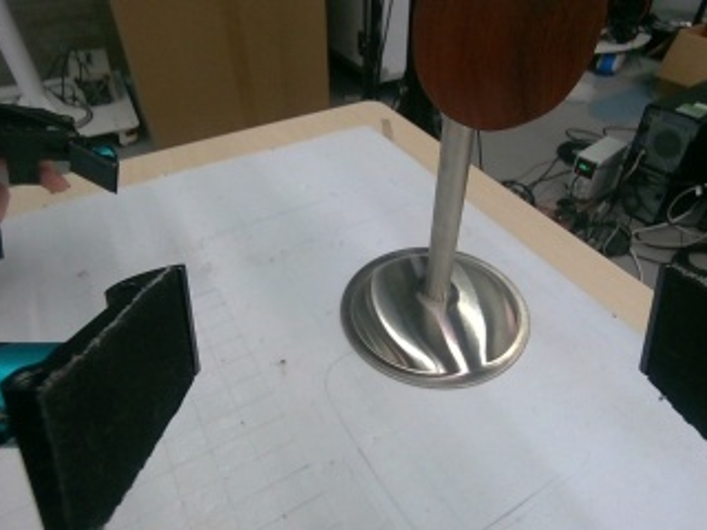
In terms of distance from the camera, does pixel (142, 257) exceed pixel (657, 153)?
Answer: No.
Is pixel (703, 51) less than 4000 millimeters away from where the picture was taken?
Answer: Yes.
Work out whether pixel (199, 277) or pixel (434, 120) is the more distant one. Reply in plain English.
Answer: I'd go with pixel (434, 120).
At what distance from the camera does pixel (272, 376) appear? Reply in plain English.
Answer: Depth: 340 millimeters.
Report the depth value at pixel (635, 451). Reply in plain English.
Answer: Estimated at 290 millimeters.
